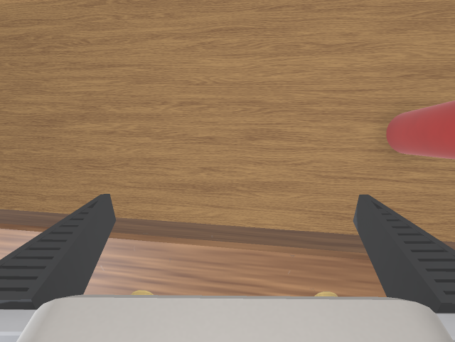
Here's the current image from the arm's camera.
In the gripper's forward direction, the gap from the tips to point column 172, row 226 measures 3.3 cm.
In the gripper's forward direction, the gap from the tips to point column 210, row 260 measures 0.9 cm.
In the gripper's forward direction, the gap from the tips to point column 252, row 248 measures 1.0 cm.
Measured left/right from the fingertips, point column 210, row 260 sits 1.0 cm left.
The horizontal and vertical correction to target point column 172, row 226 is 3.1 cm left and 3.6 cm down.
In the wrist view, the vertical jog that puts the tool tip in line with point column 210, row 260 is 3.5 cm down.
